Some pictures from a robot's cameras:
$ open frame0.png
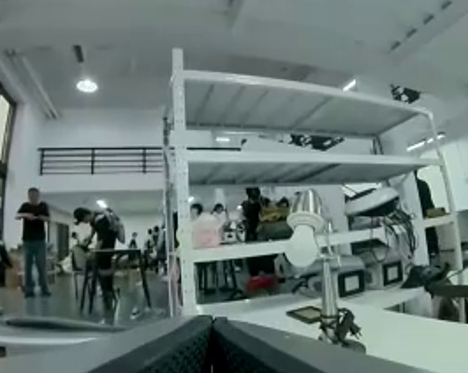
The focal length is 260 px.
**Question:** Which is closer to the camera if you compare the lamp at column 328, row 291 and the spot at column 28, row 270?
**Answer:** the lamp at column 328, row 291

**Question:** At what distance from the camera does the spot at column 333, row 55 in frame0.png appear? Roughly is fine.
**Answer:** 236 cm

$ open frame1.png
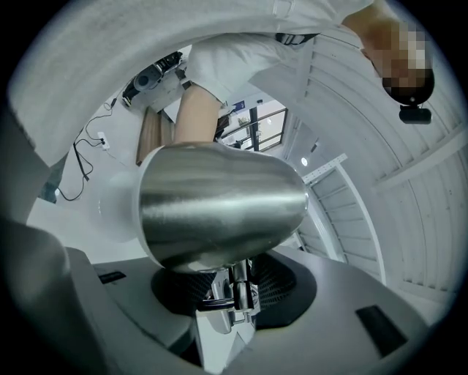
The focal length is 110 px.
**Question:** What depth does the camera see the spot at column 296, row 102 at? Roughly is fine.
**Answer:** 151 cm

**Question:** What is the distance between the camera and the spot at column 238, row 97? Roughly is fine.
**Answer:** 283 cm

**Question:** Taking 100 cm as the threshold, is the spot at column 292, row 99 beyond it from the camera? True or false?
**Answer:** true

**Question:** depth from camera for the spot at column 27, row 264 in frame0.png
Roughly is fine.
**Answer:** 346 cm

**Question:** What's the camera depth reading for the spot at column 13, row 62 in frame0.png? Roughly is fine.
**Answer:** 429 cm

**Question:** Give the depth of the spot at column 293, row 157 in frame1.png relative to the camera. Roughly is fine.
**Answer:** 643 cm

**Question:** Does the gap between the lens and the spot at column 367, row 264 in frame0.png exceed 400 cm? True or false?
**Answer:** false

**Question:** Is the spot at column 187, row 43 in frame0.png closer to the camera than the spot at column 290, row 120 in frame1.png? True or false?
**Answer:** true

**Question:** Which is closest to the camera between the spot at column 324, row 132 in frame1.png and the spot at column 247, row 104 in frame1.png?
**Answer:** the spot at column 324, row 132 in frame1.png

